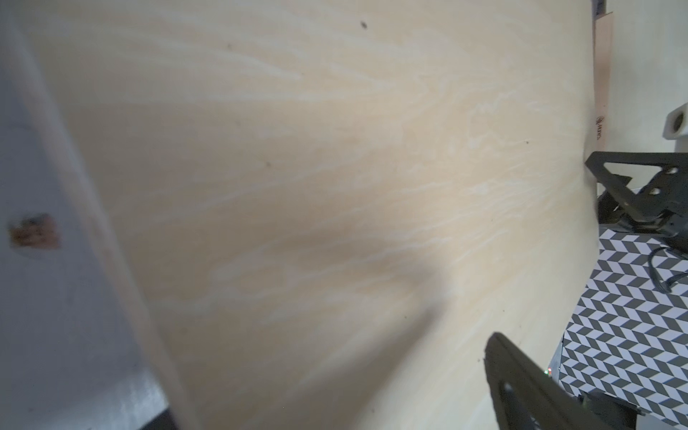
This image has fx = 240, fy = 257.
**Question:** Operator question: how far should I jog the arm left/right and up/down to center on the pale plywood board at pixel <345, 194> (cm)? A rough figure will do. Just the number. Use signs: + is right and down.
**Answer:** [0, -6]

